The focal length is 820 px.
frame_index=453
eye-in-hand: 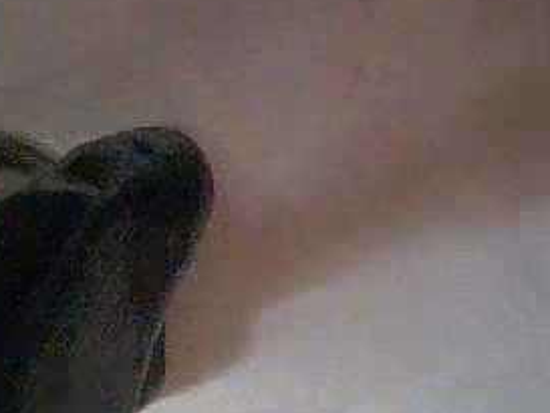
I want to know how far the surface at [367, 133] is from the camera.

647 millimeters

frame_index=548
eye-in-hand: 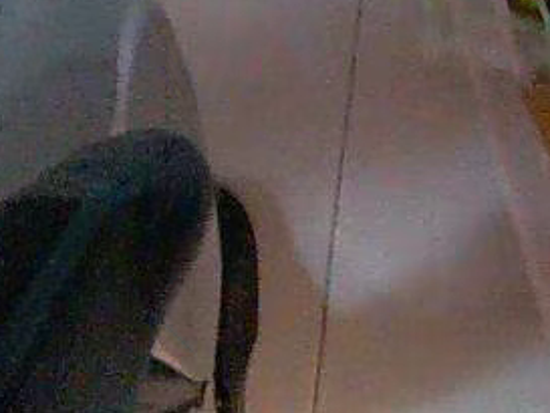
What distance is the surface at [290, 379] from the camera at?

553 millimeters

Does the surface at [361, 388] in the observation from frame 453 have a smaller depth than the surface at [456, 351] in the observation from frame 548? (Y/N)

N

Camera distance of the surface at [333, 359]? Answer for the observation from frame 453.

675 millimeters

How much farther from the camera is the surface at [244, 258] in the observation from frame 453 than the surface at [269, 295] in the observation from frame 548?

111 millimeters

